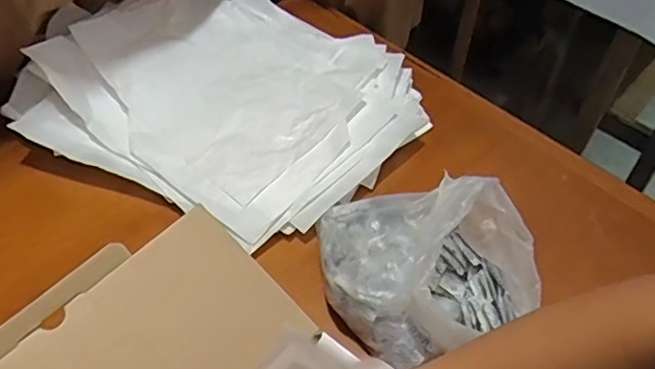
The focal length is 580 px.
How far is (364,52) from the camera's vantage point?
2.614ft

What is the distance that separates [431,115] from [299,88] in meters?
0.177

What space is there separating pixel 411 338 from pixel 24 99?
0.543 metres

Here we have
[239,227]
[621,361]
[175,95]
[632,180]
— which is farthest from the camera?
[632,180]

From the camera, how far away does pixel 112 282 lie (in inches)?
17.36

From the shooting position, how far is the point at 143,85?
750 mm

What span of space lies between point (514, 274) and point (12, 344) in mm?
430

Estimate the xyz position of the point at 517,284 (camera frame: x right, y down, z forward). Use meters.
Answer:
(0.184, 0.097, 0.563)

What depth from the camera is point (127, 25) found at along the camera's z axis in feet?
2.579

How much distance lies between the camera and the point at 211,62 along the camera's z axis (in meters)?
0.796

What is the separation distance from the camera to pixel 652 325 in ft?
1.089

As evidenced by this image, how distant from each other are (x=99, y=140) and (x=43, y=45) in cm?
13.1

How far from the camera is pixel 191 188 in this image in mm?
668

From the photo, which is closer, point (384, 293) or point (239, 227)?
point (384, 293)

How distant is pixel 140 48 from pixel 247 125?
0.187 meters

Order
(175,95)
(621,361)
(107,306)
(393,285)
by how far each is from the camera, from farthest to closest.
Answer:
(175,95) → (393,285) → (107,306) → (621,361)

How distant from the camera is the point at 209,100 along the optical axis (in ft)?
2.492

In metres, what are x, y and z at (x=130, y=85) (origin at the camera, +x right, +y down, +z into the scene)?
(-0.249, -0.126, 0.745)

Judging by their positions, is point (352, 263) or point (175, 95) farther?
point (175, 95)

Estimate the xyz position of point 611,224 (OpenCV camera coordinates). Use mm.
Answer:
(326, 46, 666)

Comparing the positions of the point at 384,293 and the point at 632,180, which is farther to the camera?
the point at 632,180

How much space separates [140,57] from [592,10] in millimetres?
750

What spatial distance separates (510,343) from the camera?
37.0 cm
